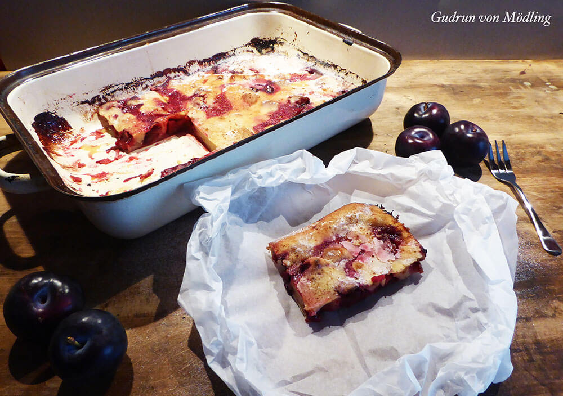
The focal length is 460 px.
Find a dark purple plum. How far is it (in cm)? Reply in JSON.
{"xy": [88, 346], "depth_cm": 29.9}
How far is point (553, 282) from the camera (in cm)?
38.2
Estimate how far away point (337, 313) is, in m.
0.358
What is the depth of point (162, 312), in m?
0.355
